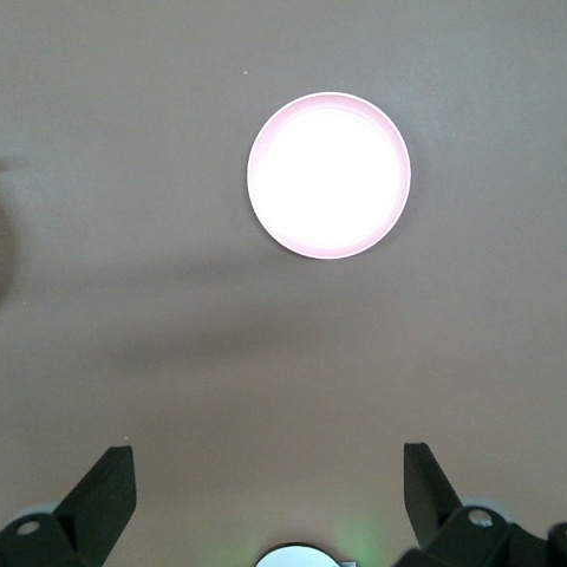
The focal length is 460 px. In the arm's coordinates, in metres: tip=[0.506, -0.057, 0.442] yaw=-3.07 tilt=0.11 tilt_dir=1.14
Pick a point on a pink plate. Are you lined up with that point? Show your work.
Pink plate: at (327, 176)
Going straight down, the gripper lands at: (305, 260)
Gap right in the picture ~ 0.029 m
Gap up in the picture ~ 0.104 m
Picture right, in the arm's axes = (cos(yaw), sin(yaw)) = (cos(-3.07), sin(-3.07)) = (-0.997, -0.072)
Picture up, in the arm's axes = (-sin(yaw), cos(yaw)) = (0.072, -0.997)
Move = gap right * picture right + gap up * picture up = 0.029 * (-0.997, -0.072) + 0.104 * (0.072, -0.997) = (-0.021, -0.106) m
Goal = tip + move = (0.506, -0.057) + (-0.021, -0.106) = (0.485, -0.163) m
Length of the move = sqrt((-0.021)**2 + (-0.106)**2) = 0.108 m
Lined up (within 0.02 m)? 0.108 >= 0.02, so no
